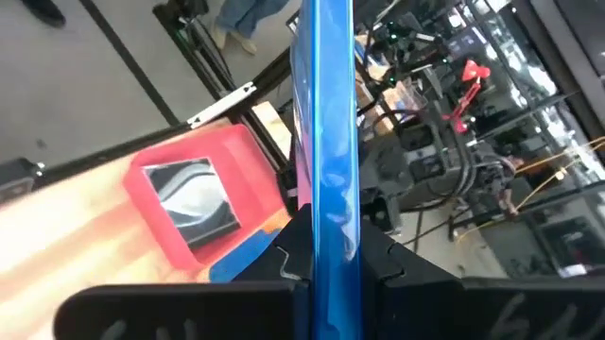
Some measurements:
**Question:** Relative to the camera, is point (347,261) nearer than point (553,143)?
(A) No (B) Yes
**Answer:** B

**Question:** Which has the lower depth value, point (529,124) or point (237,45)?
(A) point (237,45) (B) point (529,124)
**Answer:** A

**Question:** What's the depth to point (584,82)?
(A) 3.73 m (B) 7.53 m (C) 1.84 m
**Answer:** A

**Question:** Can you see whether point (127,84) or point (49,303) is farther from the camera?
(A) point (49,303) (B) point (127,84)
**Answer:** B

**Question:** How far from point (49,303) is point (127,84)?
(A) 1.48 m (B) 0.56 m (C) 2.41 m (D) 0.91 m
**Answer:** A

